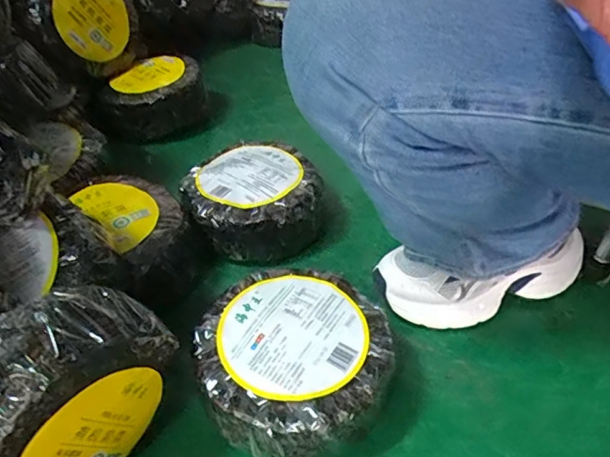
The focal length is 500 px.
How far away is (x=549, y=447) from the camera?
510mm

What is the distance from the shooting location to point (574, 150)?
0.360 metres

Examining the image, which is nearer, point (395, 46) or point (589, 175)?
point (395, 46)

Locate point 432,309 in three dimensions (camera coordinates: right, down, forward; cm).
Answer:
(15.5, 9.9, 60.4)

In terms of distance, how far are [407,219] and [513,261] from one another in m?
0.146

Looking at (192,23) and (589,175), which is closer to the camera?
(589,175)

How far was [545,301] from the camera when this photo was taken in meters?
0.647

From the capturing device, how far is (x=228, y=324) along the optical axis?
0.513 m

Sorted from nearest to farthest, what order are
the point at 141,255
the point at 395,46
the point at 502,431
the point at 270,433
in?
the point at 395,46
the point at 270,433
the point at 502,431
the point at 141,255

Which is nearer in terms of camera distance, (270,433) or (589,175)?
(589,175)

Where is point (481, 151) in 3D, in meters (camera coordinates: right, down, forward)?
(0.125, -0.054, 0.357)

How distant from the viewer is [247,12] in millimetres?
1239

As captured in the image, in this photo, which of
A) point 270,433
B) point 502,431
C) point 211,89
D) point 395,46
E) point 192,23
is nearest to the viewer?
point 395,46

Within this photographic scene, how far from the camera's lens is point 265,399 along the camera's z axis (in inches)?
17.83

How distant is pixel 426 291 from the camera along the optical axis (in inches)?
23.56

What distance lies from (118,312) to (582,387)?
1.673 feet

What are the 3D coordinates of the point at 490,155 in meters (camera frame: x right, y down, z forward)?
(0.133, -0.052, 0.362)

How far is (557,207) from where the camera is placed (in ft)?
1.787

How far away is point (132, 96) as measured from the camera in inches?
35.30

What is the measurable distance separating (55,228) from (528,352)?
21.82 inches

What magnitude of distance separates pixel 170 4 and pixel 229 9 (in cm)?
16.1

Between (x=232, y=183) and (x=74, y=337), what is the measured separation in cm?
36.2

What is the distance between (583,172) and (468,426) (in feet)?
0.954
